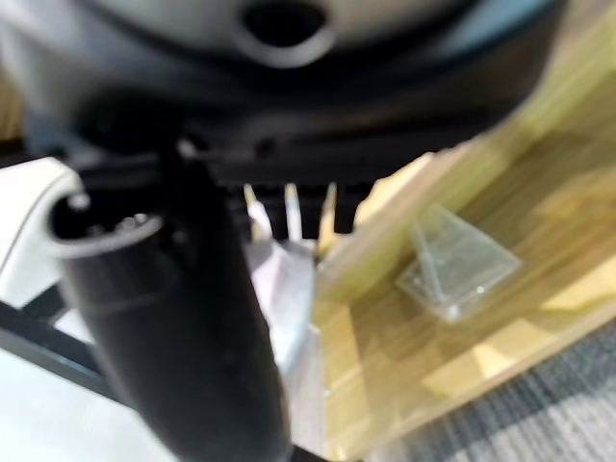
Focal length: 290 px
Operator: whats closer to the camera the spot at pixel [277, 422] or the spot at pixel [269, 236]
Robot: the spot at pixel [277, 422]
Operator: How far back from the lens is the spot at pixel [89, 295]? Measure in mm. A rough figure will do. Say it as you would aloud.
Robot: forty-nine millimetres
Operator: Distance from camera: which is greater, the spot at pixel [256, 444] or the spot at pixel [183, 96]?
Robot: the spot at pixel [256, 444]
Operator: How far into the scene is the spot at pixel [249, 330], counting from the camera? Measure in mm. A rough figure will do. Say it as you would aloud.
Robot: sixty-four millimetres
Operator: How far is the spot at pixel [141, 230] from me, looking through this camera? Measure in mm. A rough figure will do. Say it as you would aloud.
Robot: forty-eight millimetres
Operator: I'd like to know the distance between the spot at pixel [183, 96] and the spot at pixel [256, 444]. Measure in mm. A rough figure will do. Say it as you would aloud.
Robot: eighty-three millimetres
